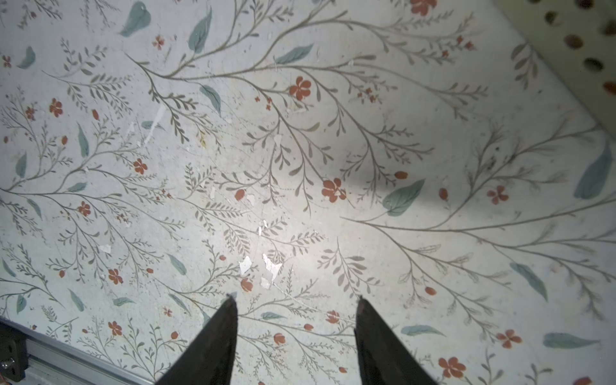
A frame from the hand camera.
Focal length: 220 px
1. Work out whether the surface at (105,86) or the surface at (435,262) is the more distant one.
surface at (105,86)
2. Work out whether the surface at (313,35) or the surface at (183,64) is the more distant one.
surface at (183,64)
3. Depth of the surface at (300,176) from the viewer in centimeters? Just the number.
17.2
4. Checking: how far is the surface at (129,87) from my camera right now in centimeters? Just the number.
19.0
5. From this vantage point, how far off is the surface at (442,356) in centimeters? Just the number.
17.2
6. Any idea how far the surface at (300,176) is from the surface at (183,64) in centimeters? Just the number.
12.9
